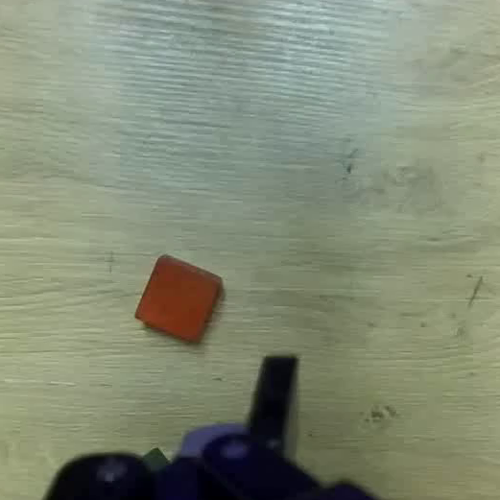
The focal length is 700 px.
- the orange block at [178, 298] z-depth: 44 centimeters.
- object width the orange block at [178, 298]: 4 centimeters.
